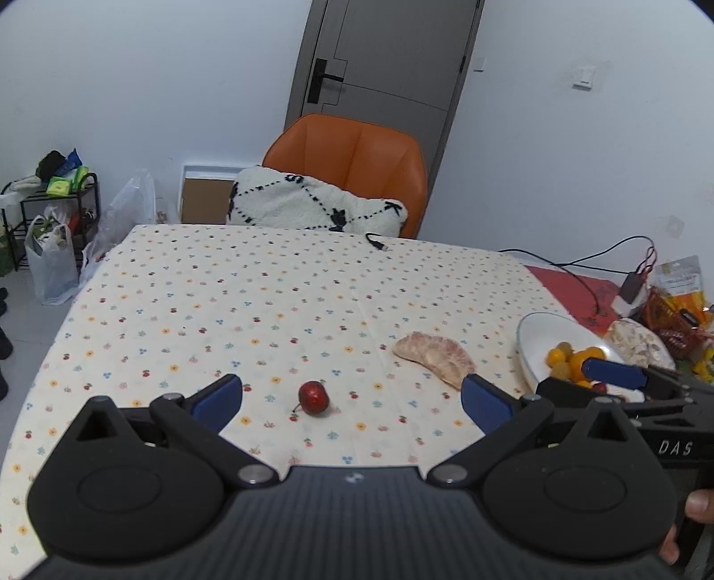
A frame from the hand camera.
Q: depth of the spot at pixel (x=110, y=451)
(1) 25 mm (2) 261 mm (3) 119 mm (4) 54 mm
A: (4) 54 mm
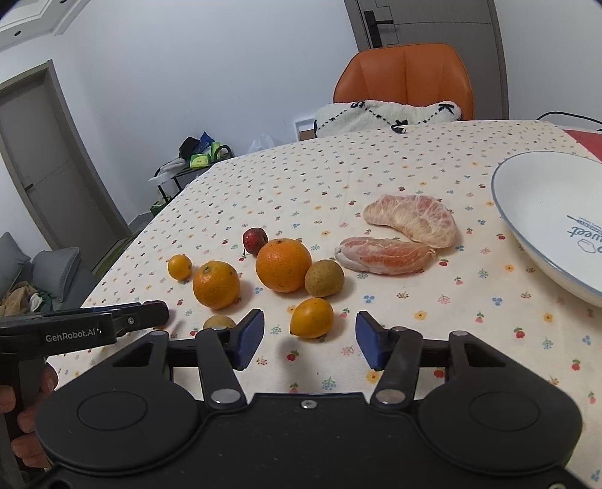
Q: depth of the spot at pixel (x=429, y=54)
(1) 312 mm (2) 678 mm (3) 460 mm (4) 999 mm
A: (2) 678 mm
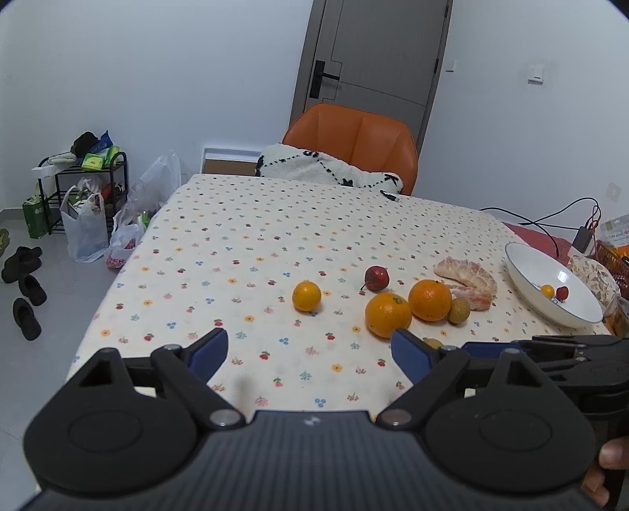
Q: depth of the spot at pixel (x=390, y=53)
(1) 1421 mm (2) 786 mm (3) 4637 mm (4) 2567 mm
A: (1) 1421 mm
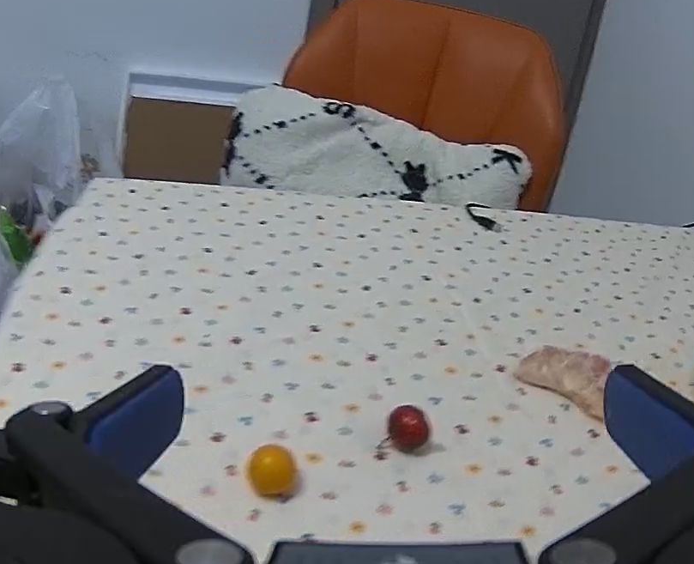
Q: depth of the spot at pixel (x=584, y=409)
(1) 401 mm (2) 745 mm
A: (1) 401 mm
